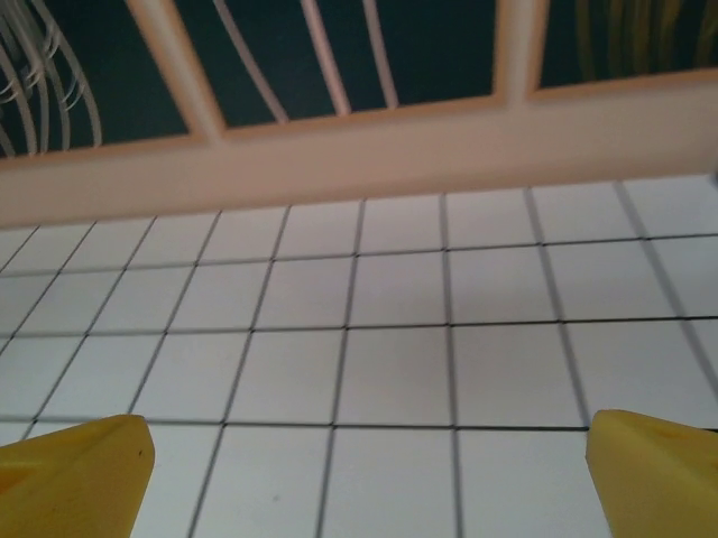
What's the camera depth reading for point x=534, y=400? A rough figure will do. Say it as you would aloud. Thirty-six centimetres
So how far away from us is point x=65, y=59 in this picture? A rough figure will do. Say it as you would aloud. Forty-eight centimetres
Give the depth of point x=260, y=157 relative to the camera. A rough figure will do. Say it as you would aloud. Fifty-five centimetres
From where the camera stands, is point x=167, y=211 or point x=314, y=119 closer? Point x=314, y=119
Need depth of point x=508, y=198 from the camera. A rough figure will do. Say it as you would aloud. Fifty-two centimetres
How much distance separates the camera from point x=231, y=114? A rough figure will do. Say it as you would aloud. Fifty-one centimetres
